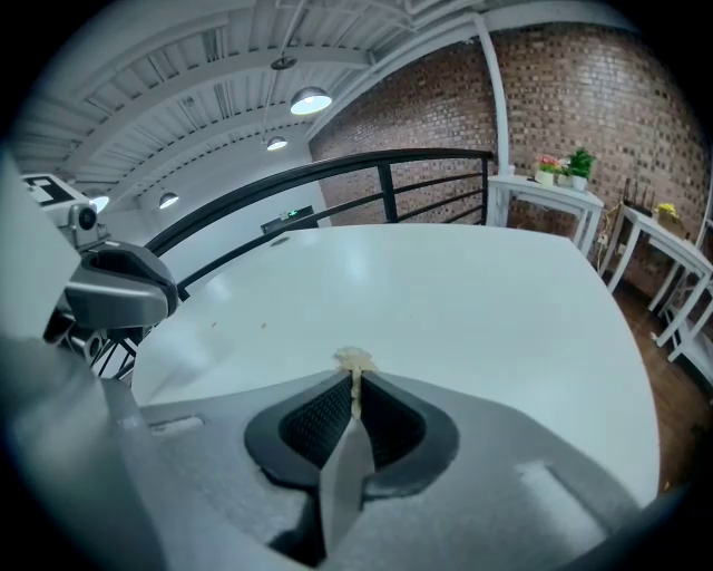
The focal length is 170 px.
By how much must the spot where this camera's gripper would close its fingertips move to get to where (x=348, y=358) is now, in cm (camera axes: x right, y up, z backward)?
(-0.1, -0.3, -2.3)

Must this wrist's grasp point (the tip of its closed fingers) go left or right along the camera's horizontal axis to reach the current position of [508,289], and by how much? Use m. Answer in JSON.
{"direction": "right", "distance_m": 0.165}

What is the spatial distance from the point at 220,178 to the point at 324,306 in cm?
598.1

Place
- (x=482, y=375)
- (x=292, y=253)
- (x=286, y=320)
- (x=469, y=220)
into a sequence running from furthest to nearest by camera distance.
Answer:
(x=469, y=220), (x=292, y=253), (x=286, y=320), (x=482, y=375)

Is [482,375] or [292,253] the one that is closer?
[482,375]

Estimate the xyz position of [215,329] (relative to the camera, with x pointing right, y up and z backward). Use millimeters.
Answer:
(-214, -61, -206)

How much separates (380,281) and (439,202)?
4.166ft

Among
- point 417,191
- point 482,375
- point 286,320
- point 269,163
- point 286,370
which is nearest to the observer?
point 482,375

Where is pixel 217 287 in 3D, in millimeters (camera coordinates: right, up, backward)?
(-341, 4, -342)

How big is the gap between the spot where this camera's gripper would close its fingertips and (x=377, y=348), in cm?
3.6

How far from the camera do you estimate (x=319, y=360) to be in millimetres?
136

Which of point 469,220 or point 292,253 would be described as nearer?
point 292,253

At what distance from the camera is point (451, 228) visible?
280 mm

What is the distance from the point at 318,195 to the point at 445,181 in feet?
17.63

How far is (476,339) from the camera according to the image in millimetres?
116

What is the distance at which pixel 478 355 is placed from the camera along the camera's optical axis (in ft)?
0.35

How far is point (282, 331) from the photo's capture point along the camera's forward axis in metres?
0.17

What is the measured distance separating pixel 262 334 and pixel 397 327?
5.90 inches

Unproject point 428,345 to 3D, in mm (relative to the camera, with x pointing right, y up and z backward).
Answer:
(55, -45, -125)

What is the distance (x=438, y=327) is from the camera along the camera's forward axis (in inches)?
5.33

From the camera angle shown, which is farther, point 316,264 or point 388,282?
point 316,264

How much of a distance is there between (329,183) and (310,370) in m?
5.69

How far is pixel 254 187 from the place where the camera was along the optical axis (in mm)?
551

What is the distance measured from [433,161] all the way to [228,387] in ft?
9.29

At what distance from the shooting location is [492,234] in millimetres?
233

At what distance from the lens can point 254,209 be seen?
442.9 cm

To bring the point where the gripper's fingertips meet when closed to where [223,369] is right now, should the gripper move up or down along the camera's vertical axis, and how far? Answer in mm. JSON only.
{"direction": "down", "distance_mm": 35}
